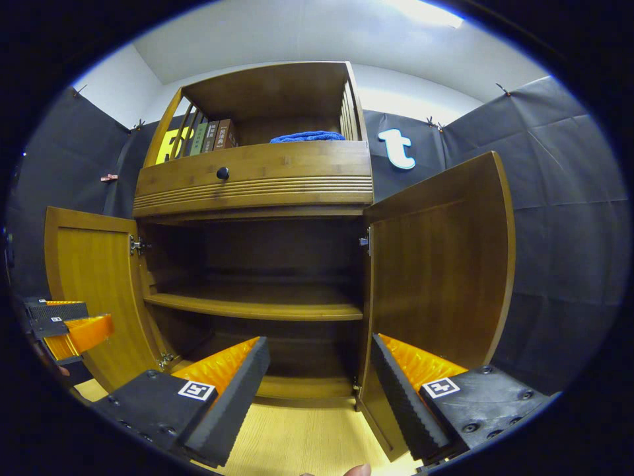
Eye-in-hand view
Report the depth value at the spot at (444,308).
=> 6.4 in.
depth of the spot at (483,309)
=> 4.5 in.
Camera-to-spot at (241,348) range?
=> 4.9 in.
